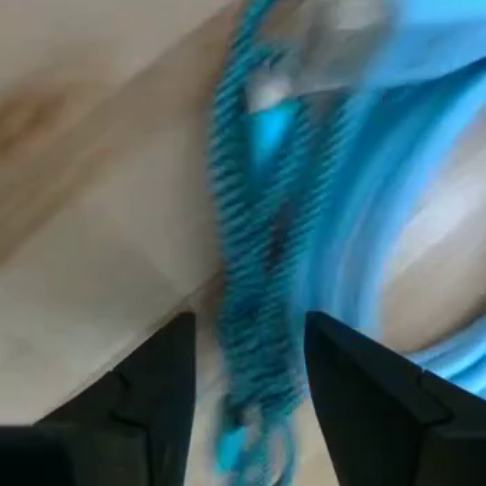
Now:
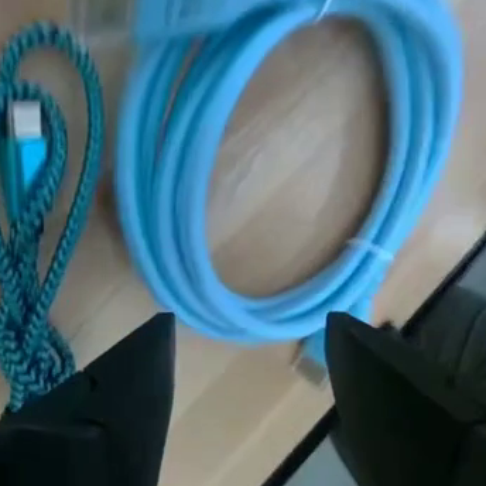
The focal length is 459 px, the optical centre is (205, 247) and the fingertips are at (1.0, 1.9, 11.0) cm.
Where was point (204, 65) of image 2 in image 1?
[397, 118]
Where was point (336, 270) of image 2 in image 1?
[477, 338]
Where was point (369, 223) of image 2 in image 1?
out of view
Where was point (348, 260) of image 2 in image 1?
out of view
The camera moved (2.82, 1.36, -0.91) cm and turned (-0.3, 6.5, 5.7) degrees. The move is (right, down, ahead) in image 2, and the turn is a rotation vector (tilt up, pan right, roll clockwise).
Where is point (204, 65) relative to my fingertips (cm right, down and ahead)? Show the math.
Same point in image 1: (397, 118)
Lens distortion: small
Corrected for the turn = (397, 118) rotated by (0.3, -6.5, -5.7) degrees = (326, 105)
Parallax in x = 326 − 204 = 122 px
Pixels from centre = 326 − 205 = 121 px
Depth = (focal length × move right − pixels from centre × move ahead) ÷ parallax = (459 × 2.82 − 121 × (-0.91)) ÷ 122 = (1294.38 − (-110.11)) ÷ 122 = 1404.49 ÷ 122 = 11.5 cm
Right of the camera = (x − centre x) × depth ÷ focal length = (204 − 205) × 11.5 ÷ 459 = 0.0 cm
Down from the camera = (y − centre y) × depth ÷ focal length = (65 − 247) × 11.5 ÷ 459 = -4.6 cm
From the fingertips = (right, down, depth) − fingertips = (0.0, -4.6, 11.5) − (1.0, 1.9, 11.0) = (-1.0, -6.5, 0.5) cm
Between the fingers? no
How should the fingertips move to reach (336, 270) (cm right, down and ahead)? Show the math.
Same point in image 1: (477, 338)
Lens distortion: small
Corrected for the turn = (477, 338) rotated by (0.3, -6.5, -5.7) degrees = (418, 307)
Parallax in x = 418 − 336 = 82 px
Pixels from centre = 418 − 205 = 213 px
Depth = (focal length × move right − pixels from centre × move ahead) ÷ parallax = (459 × 2.82 − 213 × (-0.91)) ÷ 82 = (1294.38 − (-193.83)) ÷ 82 = 1488.21 ÷ 82 = 18.1 cm
Right of the camera = (x − centre x) × depth ÷ focal length = (336 − 205) × 18.1 ÷ 459 = 5.2 cm
Down from the camera = (y − centre y) × depth ÷ focal length = (270 − 247) × 18.1 ÷ 459 = 0.9 cm
From the fingertips = (right, down, depth) − fingertips = (5.2, 0.9, 18.1) − (1.0, 1.9, 11.0) = (4.2, -1.0, 7.1) cm
Between the fingers? no
